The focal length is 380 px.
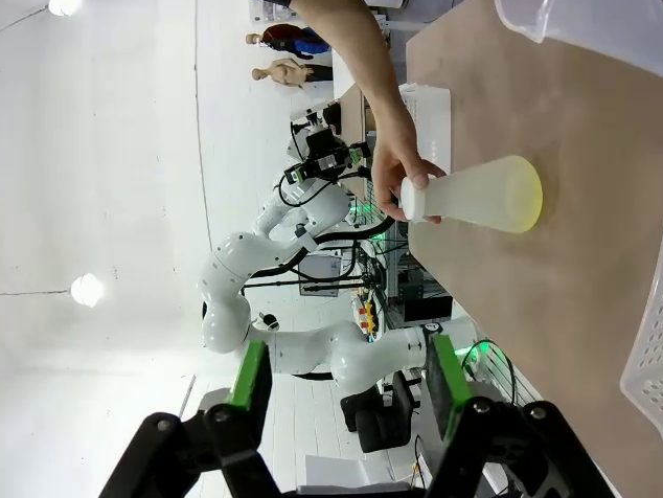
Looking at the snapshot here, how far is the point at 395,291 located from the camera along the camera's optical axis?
2067 millimetres

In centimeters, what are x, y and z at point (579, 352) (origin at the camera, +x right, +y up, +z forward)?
(29.6, -12.2, 37.2)

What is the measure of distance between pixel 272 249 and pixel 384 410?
96.62 inches

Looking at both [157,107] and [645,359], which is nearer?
[645,359]

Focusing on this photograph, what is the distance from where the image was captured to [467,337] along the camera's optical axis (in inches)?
36.43

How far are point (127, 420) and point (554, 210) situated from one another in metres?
4.117

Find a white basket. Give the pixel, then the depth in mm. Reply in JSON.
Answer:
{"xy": [650, 358], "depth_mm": 209}

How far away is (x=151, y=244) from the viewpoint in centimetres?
457.1

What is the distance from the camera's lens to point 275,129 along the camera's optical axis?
4402 millimetres

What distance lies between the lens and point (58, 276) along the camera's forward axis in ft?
14.525

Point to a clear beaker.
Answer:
(583, 22)

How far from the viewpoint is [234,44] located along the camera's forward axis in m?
4.017

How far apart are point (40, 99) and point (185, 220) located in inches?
109.32

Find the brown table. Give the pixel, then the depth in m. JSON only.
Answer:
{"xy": [541, 300], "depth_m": 0.456}

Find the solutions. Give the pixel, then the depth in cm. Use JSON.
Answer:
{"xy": [529, 197], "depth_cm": 44.1}

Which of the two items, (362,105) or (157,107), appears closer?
(362,105)

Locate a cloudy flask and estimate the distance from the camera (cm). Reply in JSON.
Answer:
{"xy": [467, 197], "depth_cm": 44.6}

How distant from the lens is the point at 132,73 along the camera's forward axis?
3.919 meters

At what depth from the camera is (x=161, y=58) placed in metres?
3.929

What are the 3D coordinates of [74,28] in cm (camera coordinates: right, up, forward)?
(-341.1, 293.1, 356.7)

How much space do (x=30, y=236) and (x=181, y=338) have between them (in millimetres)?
2696

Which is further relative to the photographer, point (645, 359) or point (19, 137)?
point (19, 137)
